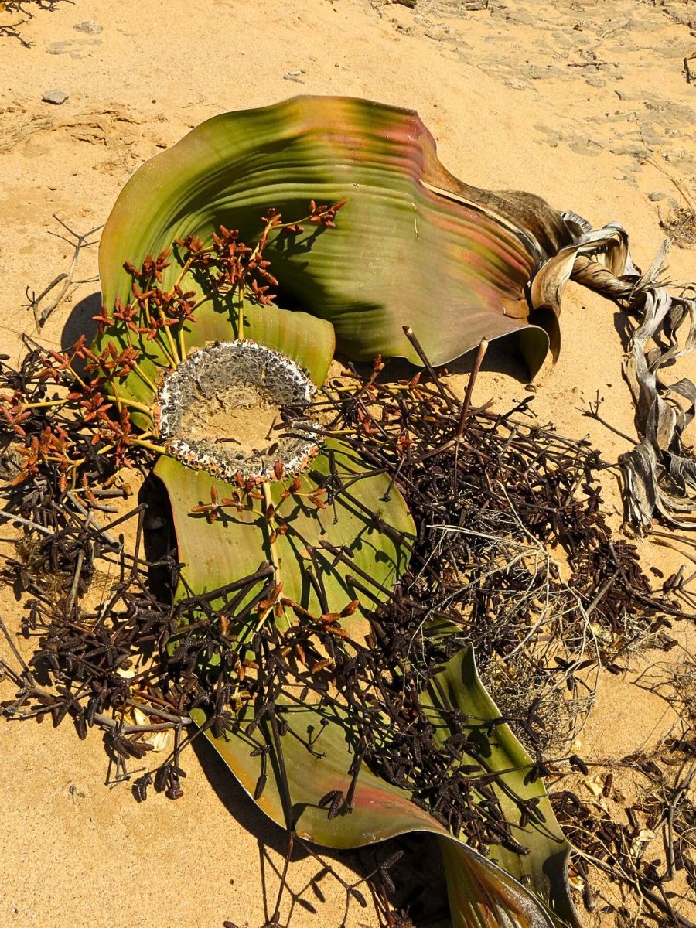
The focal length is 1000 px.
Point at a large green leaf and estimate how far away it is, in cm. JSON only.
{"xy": [374, 241], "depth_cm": 92.9}
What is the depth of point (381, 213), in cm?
92.2
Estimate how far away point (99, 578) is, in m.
0.819
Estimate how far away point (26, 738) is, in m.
0.744
